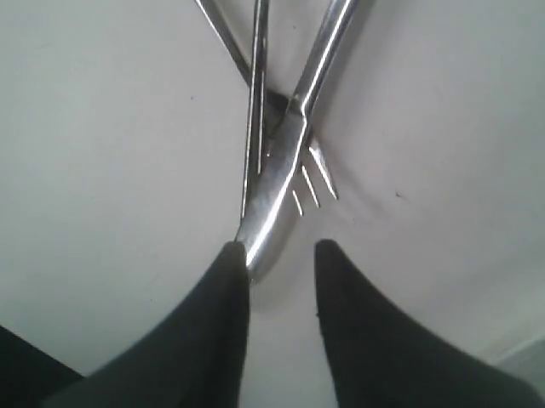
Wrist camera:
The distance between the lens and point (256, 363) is 22.7 cm.
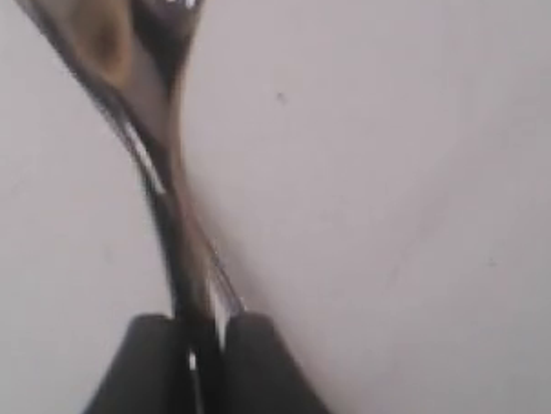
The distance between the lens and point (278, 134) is 21.4 cm.
